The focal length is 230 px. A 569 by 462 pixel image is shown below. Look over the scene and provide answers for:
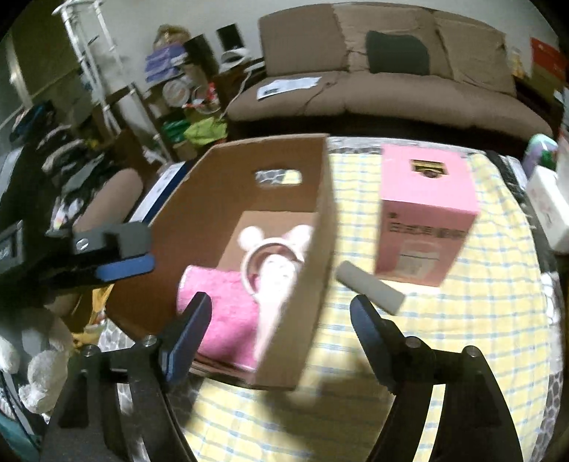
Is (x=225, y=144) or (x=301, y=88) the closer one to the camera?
(x=225, y=144)

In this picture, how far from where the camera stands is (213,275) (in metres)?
0.293

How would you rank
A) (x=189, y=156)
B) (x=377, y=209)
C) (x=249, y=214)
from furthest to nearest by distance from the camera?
(x=189, y=156), (x=249, y=214), (x=377, y=209)

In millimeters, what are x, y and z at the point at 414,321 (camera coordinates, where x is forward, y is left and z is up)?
(234, -163, -113)

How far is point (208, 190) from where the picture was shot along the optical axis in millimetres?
336

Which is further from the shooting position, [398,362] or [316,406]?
[316,406]

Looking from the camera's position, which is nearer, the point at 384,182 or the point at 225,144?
the point at 384,182

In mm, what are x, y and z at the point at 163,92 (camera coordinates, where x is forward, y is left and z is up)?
(1306, 911, 1057)

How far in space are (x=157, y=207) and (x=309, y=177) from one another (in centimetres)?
76.6

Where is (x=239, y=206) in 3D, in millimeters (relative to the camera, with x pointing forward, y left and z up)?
(424, 85, 46)

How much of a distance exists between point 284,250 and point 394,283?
15.6cm

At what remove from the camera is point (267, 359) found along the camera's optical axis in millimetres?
127

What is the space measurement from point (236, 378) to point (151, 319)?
0.603 feet

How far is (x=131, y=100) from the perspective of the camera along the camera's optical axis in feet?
3.788

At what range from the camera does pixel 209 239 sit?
1.140 ft

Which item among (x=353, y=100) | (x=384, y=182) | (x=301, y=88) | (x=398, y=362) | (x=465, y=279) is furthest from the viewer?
(x=301, y=88)

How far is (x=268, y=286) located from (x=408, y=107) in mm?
940

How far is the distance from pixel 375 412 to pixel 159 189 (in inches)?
40.91

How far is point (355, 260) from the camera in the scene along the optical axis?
0.316m

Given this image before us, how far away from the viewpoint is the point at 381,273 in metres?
0.274

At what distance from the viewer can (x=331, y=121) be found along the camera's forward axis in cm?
95.1

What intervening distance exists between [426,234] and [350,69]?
4.326ft

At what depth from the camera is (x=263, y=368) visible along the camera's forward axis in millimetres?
124
